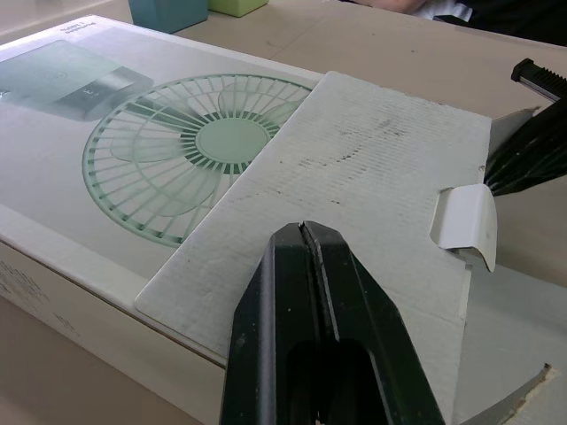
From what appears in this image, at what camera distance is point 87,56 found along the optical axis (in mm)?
180

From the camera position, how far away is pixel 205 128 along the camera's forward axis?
0.144 meters

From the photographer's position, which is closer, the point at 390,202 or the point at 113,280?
the point at 113,280

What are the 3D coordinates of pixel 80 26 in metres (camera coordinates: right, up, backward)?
(-0.121, 0.110, -0.205)

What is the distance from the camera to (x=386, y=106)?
6.47 inches

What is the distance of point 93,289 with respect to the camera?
9.3cm

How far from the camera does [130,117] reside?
14.6 cm

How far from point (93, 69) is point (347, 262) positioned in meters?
0.165

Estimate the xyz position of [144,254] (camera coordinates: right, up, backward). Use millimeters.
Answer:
(-40, -12, -100)

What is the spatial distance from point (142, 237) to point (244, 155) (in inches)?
1.97

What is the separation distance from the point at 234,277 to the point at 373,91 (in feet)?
0.404

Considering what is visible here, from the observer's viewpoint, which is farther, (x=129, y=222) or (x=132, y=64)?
(x=132, y=64)

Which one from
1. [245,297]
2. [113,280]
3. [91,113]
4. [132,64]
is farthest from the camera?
[132,64]

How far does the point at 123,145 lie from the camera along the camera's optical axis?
0.133 meters

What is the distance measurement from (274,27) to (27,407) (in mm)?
440

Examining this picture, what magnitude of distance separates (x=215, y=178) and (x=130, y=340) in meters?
0.059

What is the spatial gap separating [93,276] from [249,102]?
10.1 cm

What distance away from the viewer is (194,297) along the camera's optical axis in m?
0.092

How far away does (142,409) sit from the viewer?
143mm

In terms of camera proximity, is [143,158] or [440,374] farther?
[143,158]

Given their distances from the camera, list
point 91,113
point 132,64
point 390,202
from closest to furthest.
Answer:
point 390,202 → point 91,113 → point 132,64

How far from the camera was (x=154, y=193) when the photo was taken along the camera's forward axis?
4.61 inches

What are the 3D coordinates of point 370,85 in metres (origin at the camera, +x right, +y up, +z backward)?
(0.044, 0.064, -0.176)
